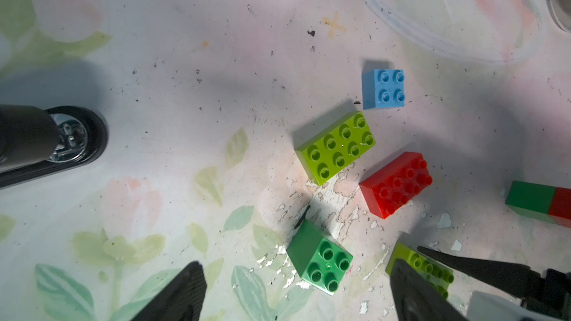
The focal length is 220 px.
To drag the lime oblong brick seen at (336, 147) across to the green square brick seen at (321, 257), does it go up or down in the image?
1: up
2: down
2
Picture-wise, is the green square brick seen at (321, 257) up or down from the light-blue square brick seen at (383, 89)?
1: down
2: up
1
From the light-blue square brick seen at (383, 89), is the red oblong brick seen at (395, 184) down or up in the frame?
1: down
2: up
1
